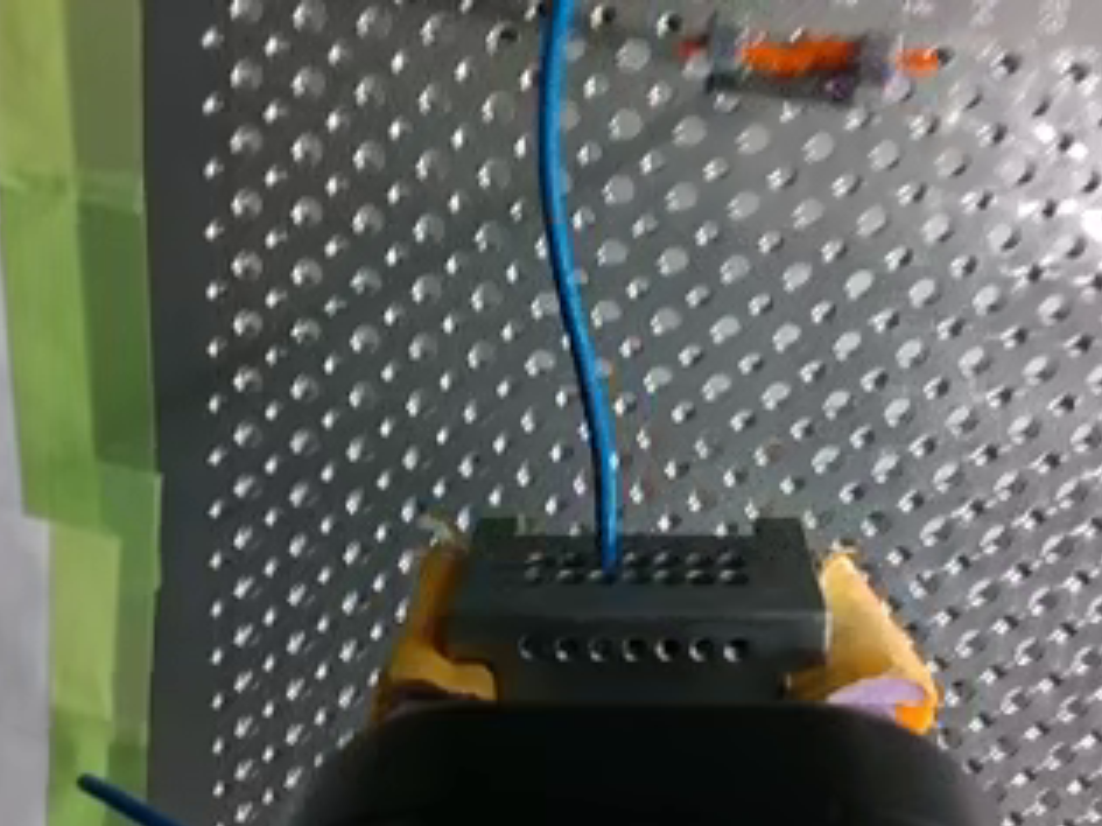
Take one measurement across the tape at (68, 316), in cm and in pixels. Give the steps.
Actual span ≈ 4.9 cm
Edge pixels: (18, 421), (151, 416)
Span in pixels = sqrt((151 - 18)^2 + (421 - 416)^2) = 133 px
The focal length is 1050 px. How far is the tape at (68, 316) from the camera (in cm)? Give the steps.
Distance from the camera = focal length * actual span / span in pixels = 1050 * 4.9 / 133 = 38.7 cm
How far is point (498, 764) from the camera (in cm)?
8.1
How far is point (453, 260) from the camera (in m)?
0.34
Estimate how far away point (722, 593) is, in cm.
11.7
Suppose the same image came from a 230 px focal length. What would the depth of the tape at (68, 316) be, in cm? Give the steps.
Distance from the camera = focal length * actual span / span in pixels = 230 * 4.9 / 133 = 8.5 cm
